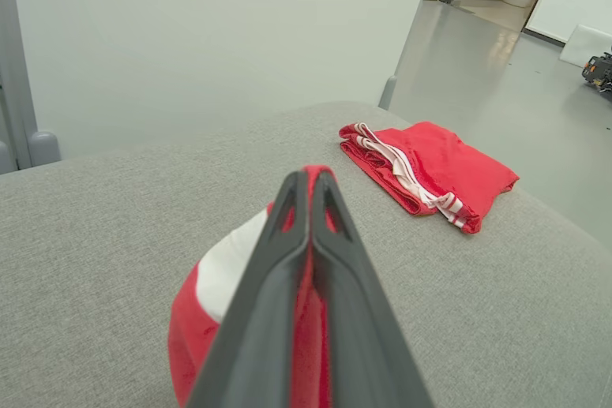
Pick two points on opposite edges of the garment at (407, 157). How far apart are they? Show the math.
Physical size ≈ 18.7 cm
Opposite edges: (353, 123), (489, 209)
Size in the image = √((489 − 353)² + (209 − 123)²) = 161 px
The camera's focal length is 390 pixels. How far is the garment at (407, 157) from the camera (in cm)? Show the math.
Depth = focal length × physical size / size in the image = 390 × 18.7 / 161 = 45.3 cm
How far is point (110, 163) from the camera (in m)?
0.406
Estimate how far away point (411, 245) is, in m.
0.384
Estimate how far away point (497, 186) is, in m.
0.491
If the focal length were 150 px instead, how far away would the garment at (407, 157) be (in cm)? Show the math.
Depth = focal length × physical size / size in the image = 150 × 18.7 / 161 = 17.4 cm
